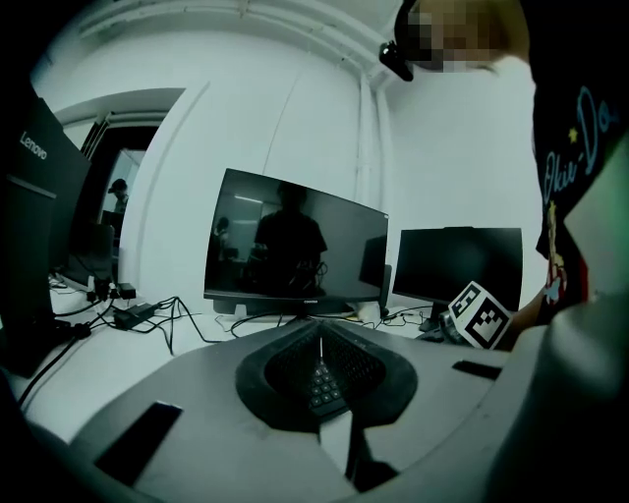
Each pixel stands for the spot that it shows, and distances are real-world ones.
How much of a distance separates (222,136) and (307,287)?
762 millimetres

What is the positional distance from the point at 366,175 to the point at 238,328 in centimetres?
91.4

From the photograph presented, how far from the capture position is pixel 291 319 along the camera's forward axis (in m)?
0.480

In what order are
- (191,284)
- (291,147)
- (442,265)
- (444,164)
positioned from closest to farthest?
(191,284) → (442,265) → (291,147) → (444,164)

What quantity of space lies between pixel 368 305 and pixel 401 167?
1.078 m

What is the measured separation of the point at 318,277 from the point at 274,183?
0.317 m

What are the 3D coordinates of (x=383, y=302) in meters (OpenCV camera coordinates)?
(0.353, 0.281, 0.727)

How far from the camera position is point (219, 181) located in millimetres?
525

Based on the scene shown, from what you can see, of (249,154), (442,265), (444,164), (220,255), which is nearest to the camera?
(220,255)

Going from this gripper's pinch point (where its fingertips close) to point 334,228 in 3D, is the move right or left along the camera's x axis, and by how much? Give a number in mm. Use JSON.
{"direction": "right", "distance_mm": 49}

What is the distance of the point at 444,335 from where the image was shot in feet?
0.569

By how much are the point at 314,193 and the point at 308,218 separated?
88mm

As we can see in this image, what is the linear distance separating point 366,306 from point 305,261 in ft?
1.088

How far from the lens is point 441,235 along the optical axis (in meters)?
0.544

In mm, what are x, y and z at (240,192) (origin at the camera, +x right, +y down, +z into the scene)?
(-213, -159, 368)

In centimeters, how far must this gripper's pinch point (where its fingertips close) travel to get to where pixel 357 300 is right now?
45.7

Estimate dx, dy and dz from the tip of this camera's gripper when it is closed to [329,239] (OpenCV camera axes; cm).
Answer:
(3.2, -8.6, 36.5)

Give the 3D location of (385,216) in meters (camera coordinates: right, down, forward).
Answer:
(0.286, -0.138, 0.582)

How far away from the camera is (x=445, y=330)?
0.174m

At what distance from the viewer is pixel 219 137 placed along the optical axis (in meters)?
0.510

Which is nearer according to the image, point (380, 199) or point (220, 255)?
point (220, 255)

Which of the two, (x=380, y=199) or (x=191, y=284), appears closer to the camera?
(x=191, y=284)

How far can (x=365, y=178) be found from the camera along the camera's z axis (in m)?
0.759

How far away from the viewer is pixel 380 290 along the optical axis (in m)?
0.573

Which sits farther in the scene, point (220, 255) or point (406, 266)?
point (406, 266)

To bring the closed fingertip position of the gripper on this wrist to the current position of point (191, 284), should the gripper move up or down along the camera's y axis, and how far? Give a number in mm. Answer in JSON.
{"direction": "down", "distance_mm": 84}

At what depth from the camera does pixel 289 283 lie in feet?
1.390
